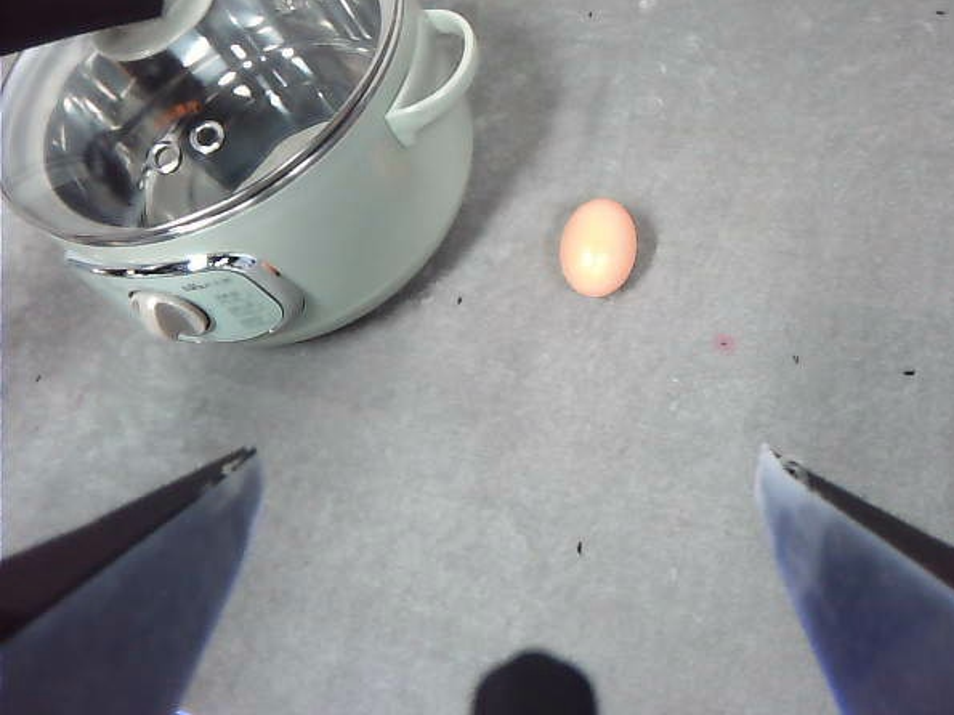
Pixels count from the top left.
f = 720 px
Q: Suppose the lens faces south horizontally: is the pale rounded knob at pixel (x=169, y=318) more to the east or west of the image centre?
A: East
Q: Moving the pale rounded knob away from the photo's centre by pushing: which side is the pusher on, right or left?
A: Right
Q: Suppose I rotate this shot 90° clockwise to make it portrait. Will the lid sit higher or lower in the frame than the egg at pixel (x=600, y=233)?
A: Higher
Q: If the egg at pixel (x=600, y=233) is going to bump into the lid by moving sideways, it has to move which way in the picture, left or right?
A: Left
Q: Reading the image from its top edge downward, does the lid come after the pale rounded knob?
A: No
Q: If a horizontal line sweeps down the photo from its top edge, which would it touch first, the lid or the pale rounded knob?
A: The lid
